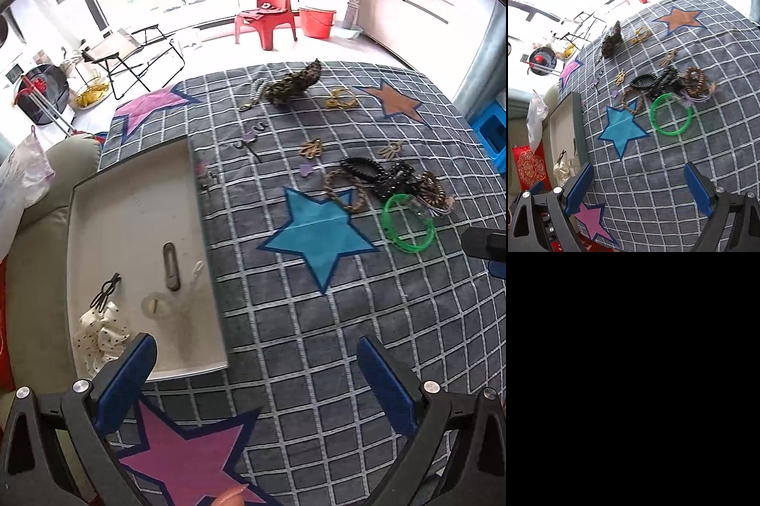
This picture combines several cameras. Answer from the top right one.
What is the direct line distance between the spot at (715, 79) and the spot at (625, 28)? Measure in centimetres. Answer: 33.3 cm
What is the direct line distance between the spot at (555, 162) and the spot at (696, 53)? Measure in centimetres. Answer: 56.6 cm
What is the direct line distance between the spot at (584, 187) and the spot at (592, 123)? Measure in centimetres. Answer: 26.1 cm
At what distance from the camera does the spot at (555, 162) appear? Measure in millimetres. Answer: 406 mm
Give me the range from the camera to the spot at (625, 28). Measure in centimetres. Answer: 32.6 cm
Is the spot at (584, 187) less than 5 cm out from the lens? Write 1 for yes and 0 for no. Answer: 0
